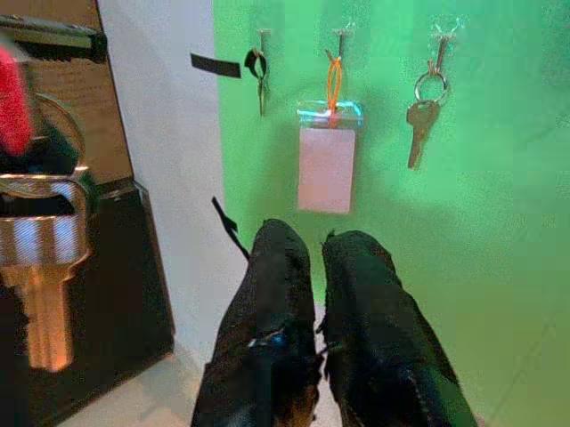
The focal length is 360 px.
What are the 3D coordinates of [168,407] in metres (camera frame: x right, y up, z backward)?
(-0.279, -0.468, -0.848)

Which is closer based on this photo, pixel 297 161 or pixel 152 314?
pixel 297 161

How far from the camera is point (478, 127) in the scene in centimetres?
21.6

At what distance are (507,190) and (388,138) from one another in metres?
0.086

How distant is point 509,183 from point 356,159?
0.366ft

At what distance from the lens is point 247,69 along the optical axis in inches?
13.92

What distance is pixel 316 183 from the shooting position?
310 mm

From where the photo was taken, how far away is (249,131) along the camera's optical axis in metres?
0.389

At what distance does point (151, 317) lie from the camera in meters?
0.886

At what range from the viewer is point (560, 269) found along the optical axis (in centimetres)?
21.1

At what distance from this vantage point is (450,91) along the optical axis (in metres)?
0.221

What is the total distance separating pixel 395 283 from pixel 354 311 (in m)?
0.011

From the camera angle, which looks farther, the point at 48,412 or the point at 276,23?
the point at 48,412

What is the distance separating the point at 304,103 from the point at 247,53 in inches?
3.37

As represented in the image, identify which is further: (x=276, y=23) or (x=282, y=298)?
(x=276, y=23)

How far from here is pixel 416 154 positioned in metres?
0.251

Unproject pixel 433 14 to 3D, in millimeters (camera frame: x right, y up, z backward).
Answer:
(88, 118, -213)

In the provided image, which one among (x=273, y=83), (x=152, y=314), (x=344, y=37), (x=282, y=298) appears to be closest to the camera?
(x=282, y=298)

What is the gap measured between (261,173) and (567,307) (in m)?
0.290

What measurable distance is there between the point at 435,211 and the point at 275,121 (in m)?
0.174

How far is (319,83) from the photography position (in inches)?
11.47

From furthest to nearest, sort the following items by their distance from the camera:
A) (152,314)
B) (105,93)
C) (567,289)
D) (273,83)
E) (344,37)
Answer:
(152,314)
(105,93)
(273,83)
(344,37)
(567,289)

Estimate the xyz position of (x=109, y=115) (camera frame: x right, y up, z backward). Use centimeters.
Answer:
(-36.5, 20.0, -73.7)
